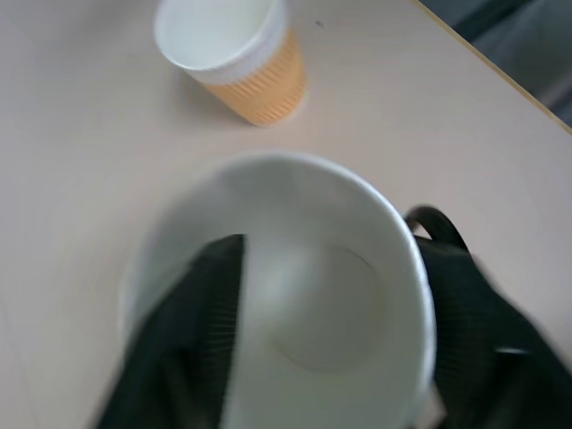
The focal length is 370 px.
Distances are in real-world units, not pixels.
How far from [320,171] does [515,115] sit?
0.625ft

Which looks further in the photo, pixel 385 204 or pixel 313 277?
pixel 313 277

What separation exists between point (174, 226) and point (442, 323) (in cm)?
6.4

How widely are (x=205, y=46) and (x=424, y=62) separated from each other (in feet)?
0.45

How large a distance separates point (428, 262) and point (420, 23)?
231mm

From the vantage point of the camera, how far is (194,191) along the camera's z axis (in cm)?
9.0

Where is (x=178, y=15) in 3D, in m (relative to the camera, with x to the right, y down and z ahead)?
(-0.059, -0.110, 0.201)

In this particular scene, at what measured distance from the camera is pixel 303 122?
25.2cm

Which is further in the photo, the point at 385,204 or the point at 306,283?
the point at 306,283

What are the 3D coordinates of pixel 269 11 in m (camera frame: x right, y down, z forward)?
(-0.008, -0.097, 0.175)

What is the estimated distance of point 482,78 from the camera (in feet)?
0.74

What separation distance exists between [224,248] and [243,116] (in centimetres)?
17.8

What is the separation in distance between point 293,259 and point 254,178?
51mm

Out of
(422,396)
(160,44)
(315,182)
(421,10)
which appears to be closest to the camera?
(422,396)

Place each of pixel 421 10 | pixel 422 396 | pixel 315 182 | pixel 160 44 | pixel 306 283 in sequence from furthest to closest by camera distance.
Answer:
1. pixel 421 10
2. pixel 160 44
3. pixel 306 283
4. pixel 315 182
5. pixel 422 396

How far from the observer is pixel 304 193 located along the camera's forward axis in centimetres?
9.5

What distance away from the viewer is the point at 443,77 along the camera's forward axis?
0.23 m

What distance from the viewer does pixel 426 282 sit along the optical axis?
6.9cm

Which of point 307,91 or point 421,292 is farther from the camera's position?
point 307,91

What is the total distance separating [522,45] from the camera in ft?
1.24

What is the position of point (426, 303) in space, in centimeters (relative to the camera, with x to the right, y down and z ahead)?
(2.6, 1.7, 6.9)

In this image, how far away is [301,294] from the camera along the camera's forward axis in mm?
133

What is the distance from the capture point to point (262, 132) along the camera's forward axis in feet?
0.85
